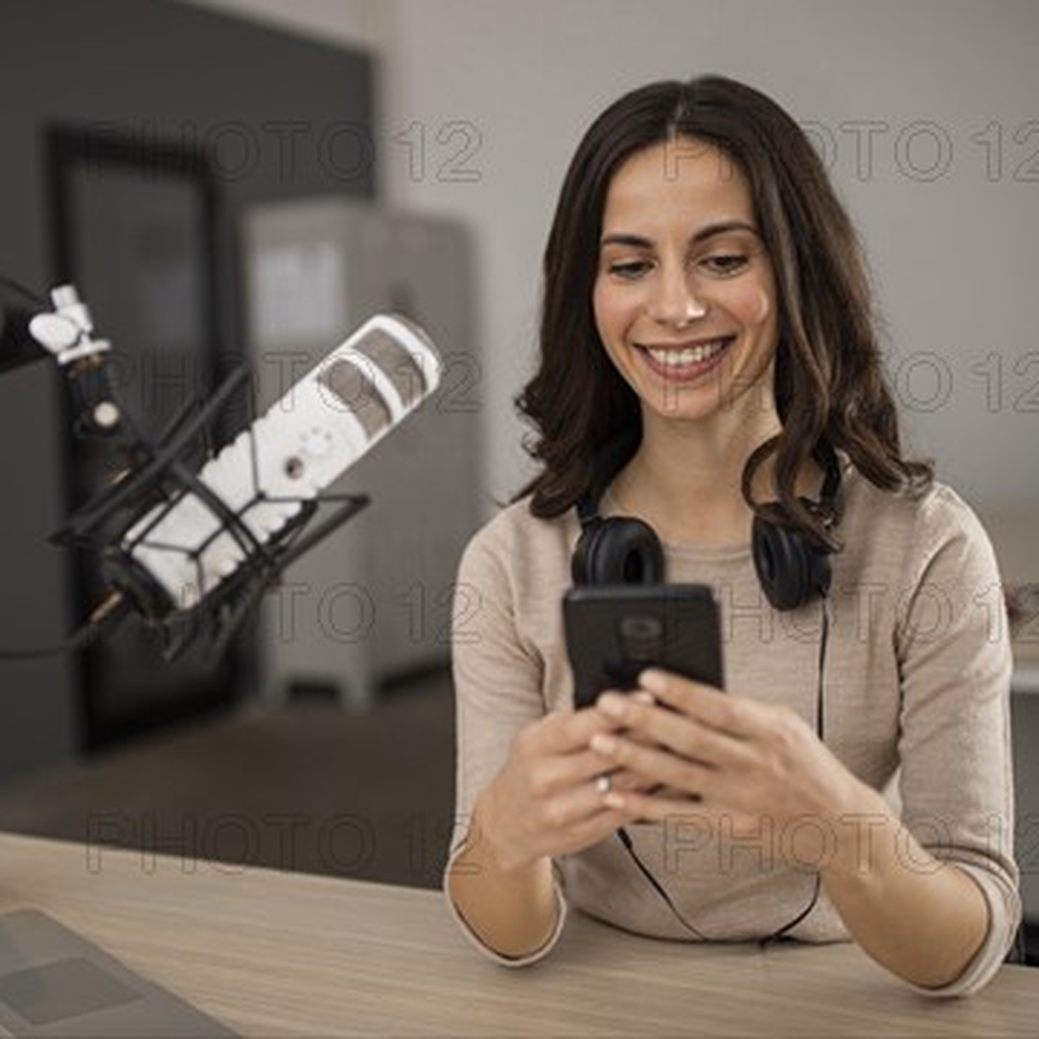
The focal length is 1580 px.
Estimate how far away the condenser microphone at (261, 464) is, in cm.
92.0
